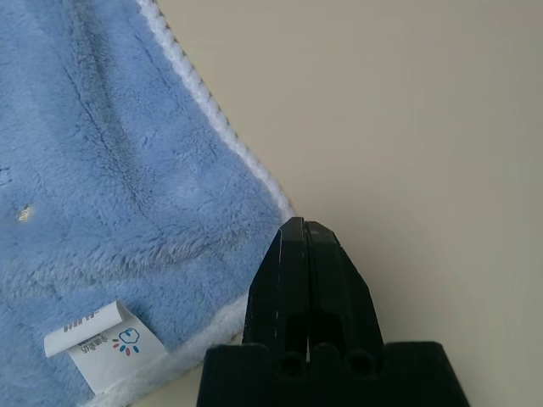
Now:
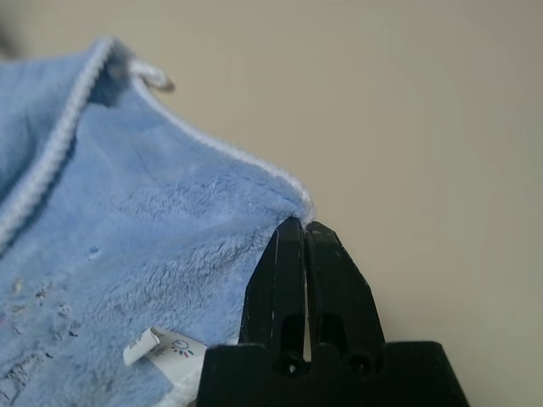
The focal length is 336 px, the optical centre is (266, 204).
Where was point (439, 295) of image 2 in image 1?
[484, 218]
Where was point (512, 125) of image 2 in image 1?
out of view
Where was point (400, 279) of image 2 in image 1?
[442, 194]
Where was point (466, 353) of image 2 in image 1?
[504, 286]
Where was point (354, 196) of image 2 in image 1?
[397, 80]
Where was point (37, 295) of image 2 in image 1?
out of view
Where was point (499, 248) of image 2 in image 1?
out of view
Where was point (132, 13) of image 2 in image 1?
out of view
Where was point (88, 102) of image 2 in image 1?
out of view
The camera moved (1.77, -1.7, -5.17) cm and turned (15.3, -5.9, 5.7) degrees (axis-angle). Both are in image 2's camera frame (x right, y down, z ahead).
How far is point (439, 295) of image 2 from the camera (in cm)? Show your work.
Match in image 1: (484, 218)
Lens distortion: small
With the camera's turn undone = (484, 218) rotated by (-15.3, 5.9, -5.7) degrees = (553, 289)
Shift in x = 553 − 439 = 114 px
Pixels from centre = 553 − 266 = 287 px
Depth = (focal length × move right − pixels from centre × move ahead) ÷ shift = (336 × 1.77 − 287 × (-5.17)) ÷ 114 = (594.72 − (-1483.79)) ÷ 114 = 2078.51 ÷ 114 = 18.2 cm
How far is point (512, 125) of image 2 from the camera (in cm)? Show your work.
Match in image 1: out of view, so can't triangulate
Depth ≈ 24.6 cm
